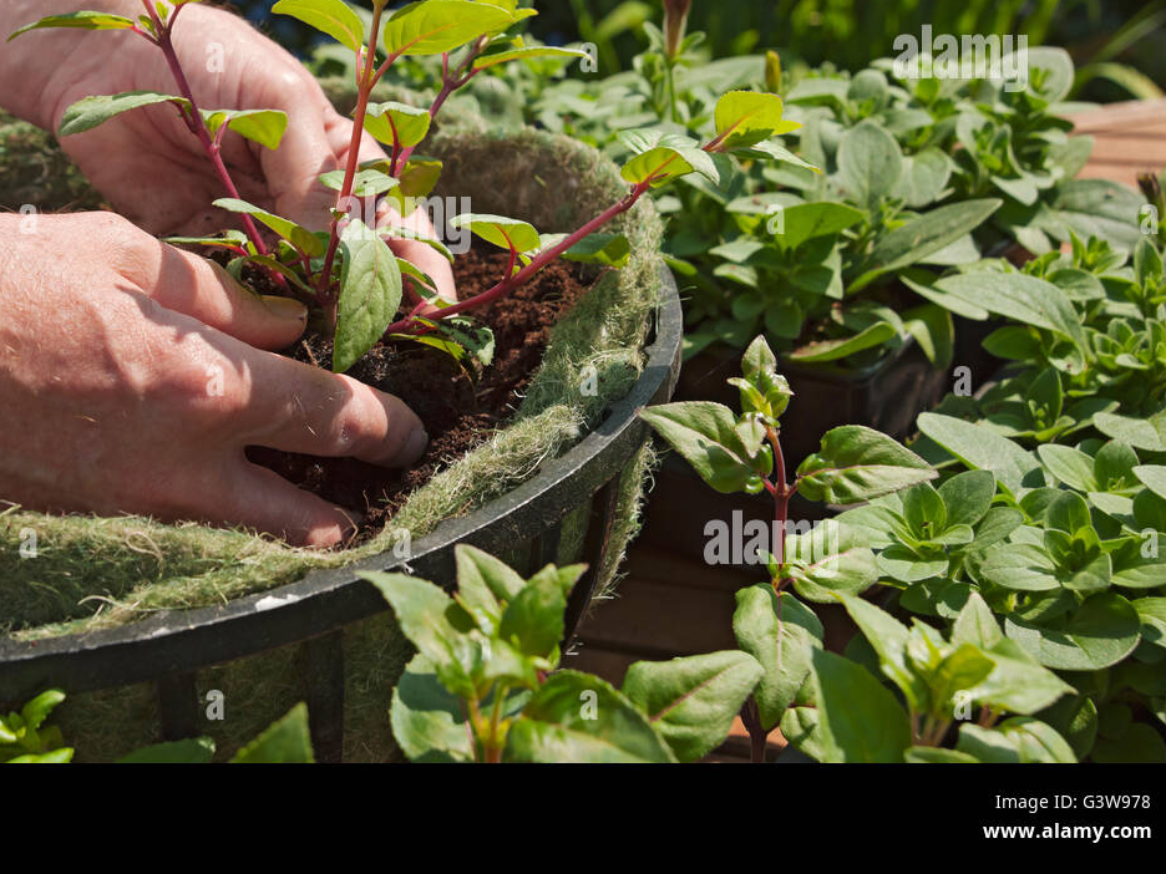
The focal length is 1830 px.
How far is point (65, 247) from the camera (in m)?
0.570
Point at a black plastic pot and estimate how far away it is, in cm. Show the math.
Location: (801, 432)
Endpoints: (645, 513), (976, 325)
Size in pixels = √((976 − 645)² + (513 − 325)²) = 381 px
Real size ≈ 15.1 cm
Depth = focal length × real size / size in pixels = 1830 × 15.1 / 381 = 72.5 cm
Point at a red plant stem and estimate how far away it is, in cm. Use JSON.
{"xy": [191, 103], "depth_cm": 60.7}
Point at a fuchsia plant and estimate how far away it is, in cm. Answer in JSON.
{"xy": [401, 178], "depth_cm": 61.4}
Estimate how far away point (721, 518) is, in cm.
70.7
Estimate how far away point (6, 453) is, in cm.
54.2
